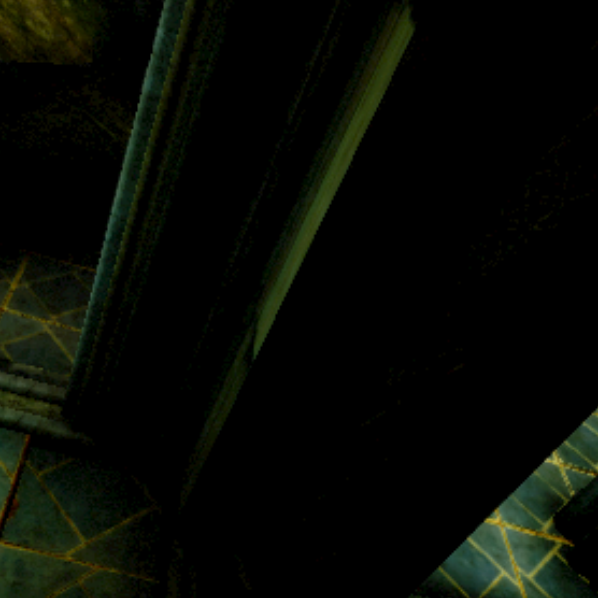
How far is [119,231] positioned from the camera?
3768 mm

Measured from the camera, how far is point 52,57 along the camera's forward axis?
710 cm

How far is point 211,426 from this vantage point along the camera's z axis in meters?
3.63

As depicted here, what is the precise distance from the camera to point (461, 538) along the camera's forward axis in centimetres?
334

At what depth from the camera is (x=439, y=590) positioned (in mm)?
5499

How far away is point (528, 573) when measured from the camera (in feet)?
19.9

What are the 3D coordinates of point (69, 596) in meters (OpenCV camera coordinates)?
(-1.31, 1.70, 3.62)

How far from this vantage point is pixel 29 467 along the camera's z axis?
4.20 m

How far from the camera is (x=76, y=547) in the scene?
3902mm

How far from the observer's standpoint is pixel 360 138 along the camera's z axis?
8.59 feet
